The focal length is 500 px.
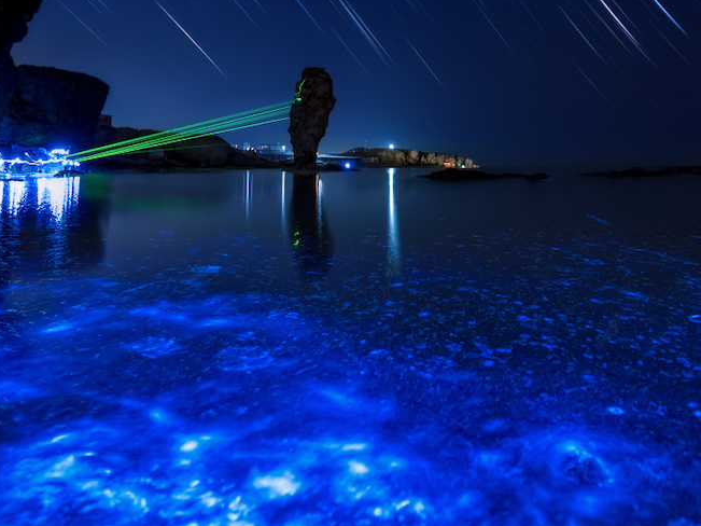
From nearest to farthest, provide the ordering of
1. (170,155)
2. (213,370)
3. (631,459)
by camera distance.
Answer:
(631,459) < (213,370) < (170,155)

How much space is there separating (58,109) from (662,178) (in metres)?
61.1

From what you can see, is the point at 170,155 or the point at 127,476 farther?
the point at 170,155

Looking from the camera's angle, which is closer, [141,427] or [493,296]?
[141,427]

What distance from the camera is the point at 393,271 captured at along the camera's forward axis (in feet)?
15.5

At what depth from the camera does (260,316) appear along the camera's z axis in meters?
3.49

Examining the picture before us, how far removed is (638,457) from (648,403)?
17.5 inches

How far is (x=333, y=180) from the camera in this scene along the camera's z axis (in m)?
33.1

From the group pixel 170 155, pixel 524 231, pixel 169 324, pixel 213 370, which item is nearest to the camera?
pixel 213 370

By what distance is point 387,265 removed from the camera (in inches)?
195

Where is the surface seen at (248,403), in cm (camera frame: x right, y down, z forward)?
(-41, 59, 223)

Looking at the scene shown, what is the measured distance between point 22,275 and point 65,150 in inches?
2415

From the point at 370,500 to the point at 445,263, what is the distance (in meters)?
3.70

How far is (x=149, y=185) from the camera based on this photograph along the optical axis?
2362cm

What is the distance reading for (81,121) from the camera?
63888 millimetres

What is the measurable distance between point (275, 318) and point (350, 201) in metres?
11.0

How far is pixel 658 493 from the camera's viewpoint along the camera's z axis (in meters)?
1.41

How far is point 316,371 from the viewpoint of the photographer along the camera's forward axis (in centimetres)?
251

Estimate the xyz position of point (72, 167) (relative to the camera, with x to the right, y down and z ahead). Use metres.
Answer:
(-29.38, -10.45, 60.36)

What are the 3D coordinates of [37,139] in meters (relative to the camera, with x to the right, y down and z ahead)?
(-31.83, -12.95, 58.48)

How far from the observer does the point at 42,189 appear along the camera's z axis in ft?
67.1

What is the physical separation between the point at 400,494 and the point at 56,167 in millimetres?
54862

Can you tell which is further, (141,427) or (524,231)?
(524,231)
